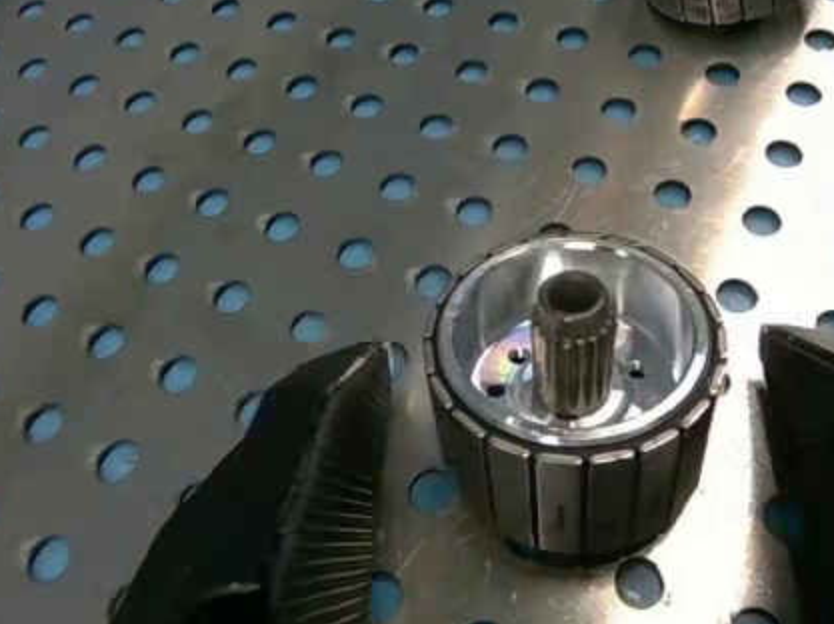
will need to grip the roller, how wide is it
(Unit: m) Round it. Something like 0.03 m.
